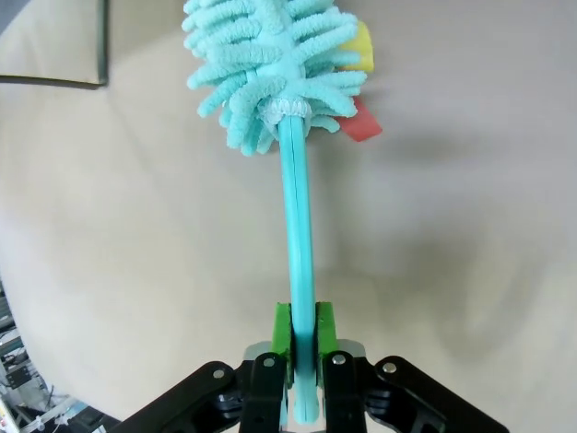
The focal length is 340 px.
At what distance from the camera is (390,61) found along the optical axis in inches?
6.88

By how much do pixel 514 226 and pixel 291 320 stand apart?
138 millimetres

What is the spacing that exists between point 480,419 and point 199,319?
242 millimetres

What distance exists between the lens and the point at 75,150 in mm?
302

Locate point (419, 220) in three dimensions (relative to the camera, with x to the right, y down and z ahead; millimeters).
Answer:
(76, 2, 186)

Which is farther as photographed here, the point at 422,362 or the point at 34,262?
the point at 34,262

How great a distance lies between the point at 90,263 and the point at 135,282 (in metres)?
0.078

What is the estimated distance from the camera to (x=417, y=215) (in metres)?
0.187

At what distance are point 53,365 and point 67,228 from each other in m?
0.324

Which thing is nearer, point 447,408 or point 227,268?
point 447,408

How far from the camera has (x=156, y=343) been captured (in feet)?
0.992

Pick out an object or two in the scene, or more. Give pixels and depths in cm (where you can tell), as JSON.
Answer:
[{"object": "red scrap", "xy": [360, 127], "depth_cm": 18.7}, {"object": "teal fluffy duster", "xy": [300, 228], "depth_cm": 12.6}, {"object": "yellow scrap", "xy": [360, 40]}]

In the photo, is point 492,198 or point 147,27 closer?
point 492,198

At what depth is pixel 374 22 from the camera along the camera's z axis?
17.3 centimetres

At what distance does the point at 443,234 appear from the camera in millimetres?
182

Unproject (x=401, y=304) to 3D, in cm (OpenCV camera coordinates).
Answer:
(7.2, 5.5, 20.0)

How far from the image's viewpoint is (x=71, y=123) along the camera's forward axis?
11.75 inches

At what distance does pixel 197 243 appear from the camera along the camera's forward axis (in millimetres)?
255
